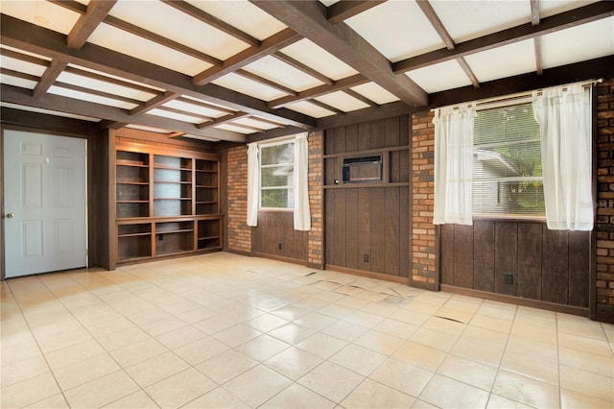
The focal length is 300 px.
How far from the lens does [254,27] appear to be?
2.45 meters

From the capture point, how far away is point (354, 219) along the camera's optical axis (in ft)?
16.3

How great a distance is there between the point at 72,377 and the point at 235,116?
3.79m

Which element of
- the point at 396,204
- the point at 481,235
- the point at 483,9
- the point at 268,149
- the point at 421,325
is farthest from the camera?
the point at 268,149

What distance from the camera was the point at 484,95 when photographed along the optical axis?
3.65 metres

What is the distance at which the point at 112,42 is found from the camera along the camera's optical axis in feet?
8.80

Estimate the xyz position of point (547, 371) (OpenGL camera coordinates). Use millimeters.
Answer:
(1749, -1211, -2201)

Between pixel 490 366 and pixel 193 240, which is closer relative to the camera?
pixel 490 366

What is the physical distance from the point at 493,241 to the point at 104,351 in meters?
4.19

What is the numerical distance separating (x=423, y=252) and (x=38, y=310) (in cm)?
470

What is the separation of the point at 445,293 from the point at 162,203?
5694 millimetres

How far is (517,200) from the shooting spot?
11.7ft

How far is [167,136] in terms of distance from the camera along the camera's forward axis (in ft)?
20.4

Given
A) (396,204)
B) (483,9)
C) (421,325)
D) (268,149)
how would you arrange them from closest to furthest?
(483,9) < (421,325) < (396,204) < (268,149)

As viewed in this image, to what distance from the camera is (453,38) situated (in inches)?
105

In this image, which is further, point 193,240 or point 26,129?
point 193,240

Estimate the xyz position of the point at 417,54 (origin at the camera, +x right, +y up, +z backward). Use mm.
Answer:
(1086, 1471, -2963)

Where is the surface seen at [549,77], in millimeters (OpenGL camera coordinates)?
(2620, 1375, -3271)

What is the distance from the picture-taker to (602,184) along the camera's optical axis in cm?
305

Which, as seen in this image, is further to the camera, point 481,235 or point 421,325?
point 481,235

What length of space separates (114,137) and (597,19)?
6.35 meters

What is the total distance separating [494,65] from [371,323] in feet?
9.76

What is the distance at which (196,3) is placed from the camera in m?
2.15
